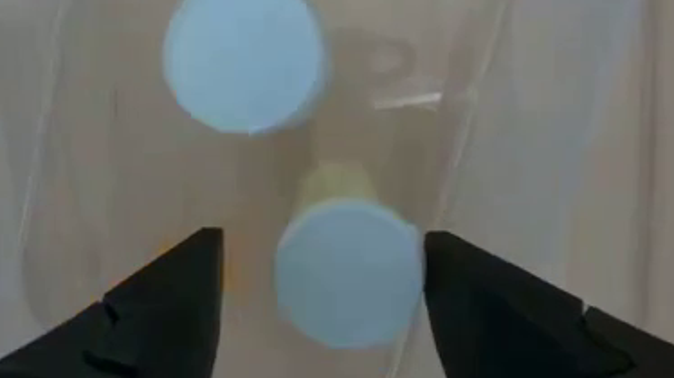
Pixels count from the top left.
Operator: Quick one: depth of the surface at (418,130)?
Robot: The camera is 15.9 centimeters from the surface at (418,130).
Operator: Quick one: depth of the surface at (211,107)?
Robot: The camera is 9.2 centimeters from the surface at (211,107).
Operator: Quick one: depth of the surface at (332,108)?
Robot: The camera is 15.8 centimeters from the surface at (332,108).
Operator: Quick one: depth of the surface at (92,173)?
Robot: The camera is 16.0 centimeters from the surface at (92,173).
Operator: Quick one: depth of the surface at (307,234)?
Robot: The camera is 9.9 centimeters from the surface at (307,234).
